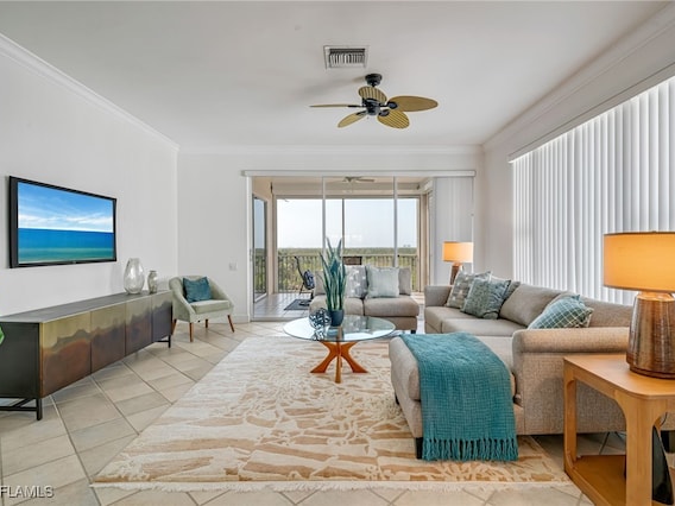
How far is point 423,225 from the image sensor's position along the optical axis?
6747mm

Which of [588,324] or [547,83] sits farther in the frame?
[547,83]

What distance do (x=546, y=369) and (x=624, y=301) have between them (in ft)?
4.49

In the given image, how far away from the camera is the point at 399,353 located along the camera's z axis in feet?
7.38

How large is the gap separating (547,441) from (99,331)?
3.52m

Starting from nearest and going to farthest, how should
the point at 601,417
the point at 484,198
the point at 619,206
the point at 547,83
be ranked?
the point at 601,417, the point at 619,206, the point at 547,83, the point at 484,198

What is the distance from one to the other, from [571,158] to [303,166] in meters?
3.62

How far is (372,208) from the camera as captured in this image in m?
6.18

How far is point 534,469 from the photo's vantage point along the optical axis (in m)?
1.78

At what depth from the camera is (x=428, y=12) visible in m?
2.26

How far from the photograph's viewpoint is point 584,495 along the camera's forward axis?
160cm

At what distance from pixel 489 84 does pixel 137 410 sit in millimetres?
4152

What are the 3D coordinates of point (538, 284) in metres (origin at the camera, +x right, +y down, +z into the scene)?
(2.41, 0.38, 4.00)

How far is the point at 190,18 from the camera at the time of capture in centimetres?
237

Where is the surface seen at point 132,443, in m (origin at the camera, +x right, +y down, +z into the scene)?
(-1.24, 1.16, 2.15)

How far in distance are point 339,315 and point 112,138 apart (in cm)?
327

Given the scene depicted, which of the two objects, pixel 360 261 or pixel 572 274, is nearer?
pixel 572 274

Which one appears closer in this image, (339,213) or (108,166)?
(108,166)

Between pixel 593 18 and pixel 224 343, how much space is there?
4.66 metres

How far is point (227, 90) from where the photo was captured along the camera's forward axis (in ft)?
11.5

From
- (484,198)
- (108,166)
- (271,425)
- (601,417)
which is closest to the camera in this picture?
(601,417)

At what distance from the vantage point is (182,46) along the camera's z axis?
272 cm

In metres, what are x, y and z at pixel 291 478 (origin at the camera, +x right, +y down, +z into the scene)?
(-0.23, 1.16, 1.78)
